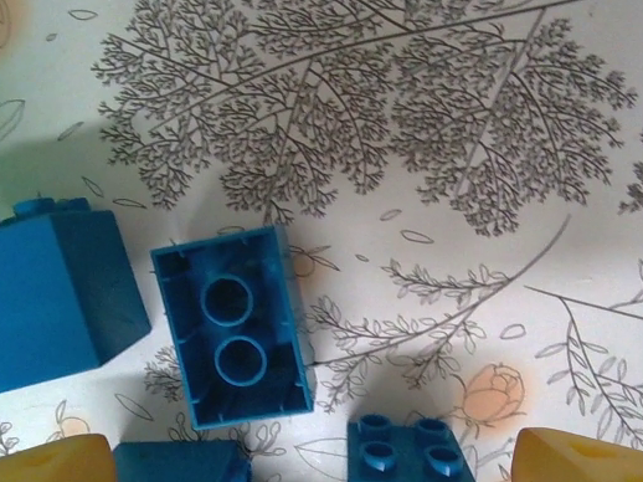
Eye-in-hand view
To reach the blue lego located at (x=227, y=286) starting at the blue block located at (x=40, y=280), which would be the wrong way to move in the image, right or left?
left
From the camera's view, which side of the gripper is the blue block located at (x=40, y=280) not on, left or right?
right
